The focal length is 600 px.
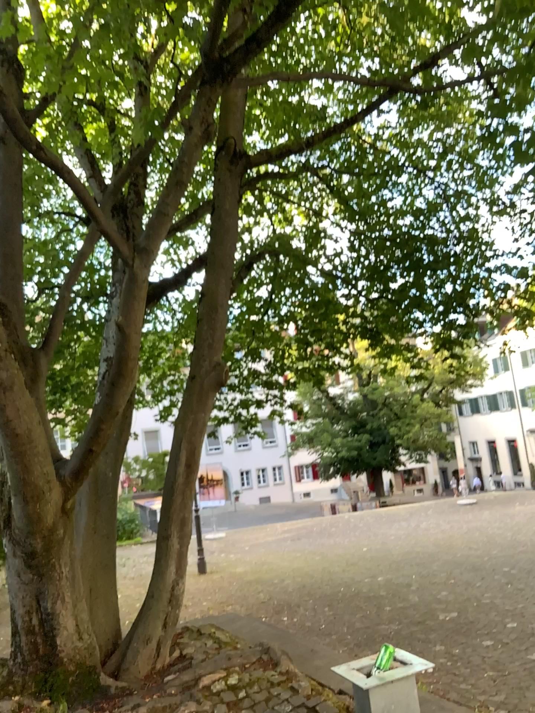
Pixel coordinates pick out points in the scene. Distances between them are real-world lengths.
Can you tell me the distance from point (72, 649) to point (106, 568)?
652 millimetres

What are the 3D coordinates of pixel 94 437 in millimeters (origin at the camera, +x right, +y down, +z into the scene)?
(-1056, 545, 3672)

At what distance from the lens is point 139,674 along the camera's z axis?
388 cm

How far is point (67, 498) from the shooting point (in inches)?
147

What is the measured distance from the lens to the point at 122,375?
135 inches

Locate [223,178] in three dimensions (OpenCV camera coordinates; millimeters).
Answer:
(-329, -1298, 4535)

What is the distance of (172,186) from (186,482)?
227 centimetres

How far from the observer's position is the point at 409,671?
2.74 m

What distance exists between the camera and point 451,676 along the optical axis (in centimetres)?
409

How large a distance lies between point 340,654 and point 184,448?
1.91m

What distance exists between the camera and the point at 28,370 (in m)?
3.23

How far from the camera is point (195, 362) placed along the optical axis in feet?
14.4

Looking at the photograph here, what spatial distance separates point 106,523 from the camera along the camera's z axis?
449 centimetres

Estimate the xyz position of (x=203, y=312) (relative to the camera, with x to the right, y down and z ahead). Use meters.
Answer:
(-0.46, -0.27, 4.41)

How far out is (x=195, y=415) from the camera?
4379 millimetres

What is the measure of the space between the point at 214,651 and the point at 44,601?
4.01ft
